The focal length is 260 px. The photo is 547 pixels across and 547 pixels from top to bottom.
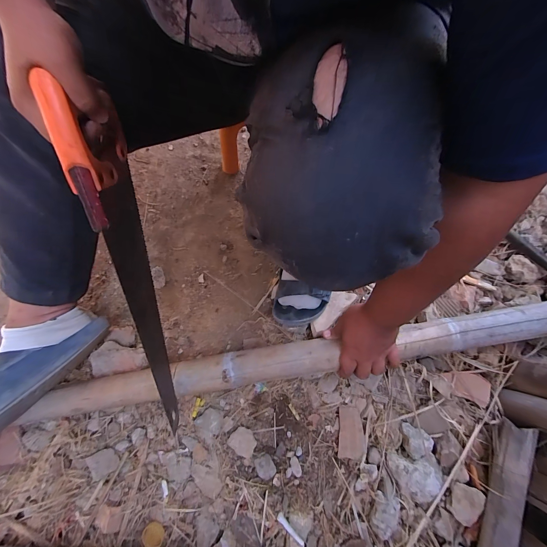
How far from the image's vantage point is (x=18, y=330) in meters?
0.419

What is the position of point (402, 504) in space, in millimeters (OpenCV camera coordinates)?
(233, 418, 476)

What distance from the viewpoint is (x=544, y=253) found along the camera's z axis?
0.549 m

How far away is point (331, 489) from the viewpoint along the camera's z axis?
0.509 metres

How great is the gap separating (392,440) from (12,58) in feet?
2.414

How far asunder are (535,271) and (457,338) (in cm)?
25.7

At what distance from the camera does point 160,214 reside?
0.672 metres

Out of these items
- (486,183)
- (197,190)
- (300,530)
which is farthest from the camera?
(197,190)

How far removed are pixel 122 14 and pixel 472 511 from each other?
942 mm

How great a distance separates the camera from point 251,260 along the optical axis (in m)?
0.625

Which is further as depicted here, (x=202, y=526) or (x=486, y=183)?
(x=202, y=526)

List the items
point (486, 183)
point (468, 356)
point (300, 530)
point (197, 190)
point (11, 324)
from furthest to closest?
point (197, 190), point (468, 356), point (300, 530), point (11, 324), point (486, 183)

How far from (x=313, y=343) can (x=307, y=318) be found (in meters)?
0.058

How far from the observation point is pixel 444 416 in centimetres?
49.7

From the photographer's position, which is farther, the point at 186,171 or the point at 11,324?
the point at 186,171

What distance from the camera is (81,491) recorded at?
0.495 metres

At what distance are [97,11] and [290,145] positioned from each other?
0.405 metres

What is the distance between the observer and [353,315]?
1.381 feet

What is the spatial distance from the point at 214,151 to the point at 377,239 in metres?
0.648

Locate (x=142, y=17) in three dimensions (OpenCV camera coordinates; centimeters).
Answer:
(-18.8, -36.8, 37.9)

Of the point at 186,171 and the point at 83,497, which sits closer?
the point at 83,497

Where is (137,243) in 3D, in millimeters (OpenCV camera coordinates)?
(-199, -44, 384)

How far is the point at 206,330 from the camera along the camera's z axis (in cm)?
59.1
